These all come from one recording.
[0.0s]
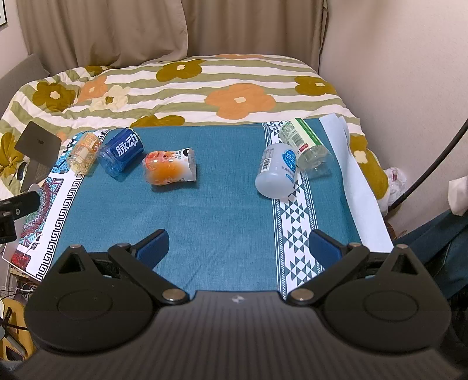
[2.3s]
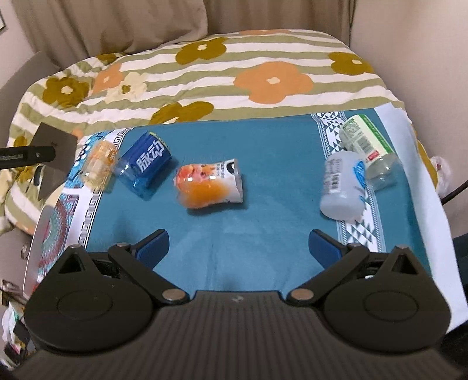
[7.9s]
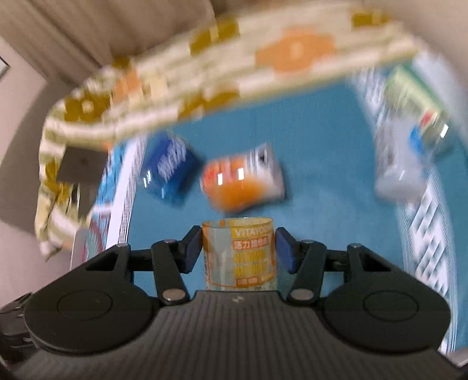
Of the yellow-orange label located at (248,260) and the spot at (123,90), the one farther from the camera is the spot at (123,90).
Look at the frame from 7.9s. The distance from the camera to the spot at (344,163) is 24.1 cm.
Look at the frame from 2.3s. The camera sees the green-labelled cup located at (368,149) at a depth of 26.2 cm.
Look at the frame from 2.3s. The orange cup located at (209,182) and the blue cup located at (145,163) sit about 11.3 cm from each other.
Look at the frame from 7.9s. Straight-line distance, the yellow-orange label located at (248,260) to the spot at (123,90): 125.2 cm.
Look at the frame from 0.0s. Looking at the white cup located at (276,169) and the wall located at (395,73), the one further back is the wall.
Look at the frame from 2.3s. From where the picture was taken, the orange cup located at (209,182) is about 26.6 cm away.
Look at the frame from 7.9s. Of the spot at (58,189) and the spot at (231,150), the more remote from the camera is the spot at (58,189).
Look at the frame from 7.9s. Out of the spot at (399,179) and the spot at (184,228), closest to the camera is the spot at (399,179).
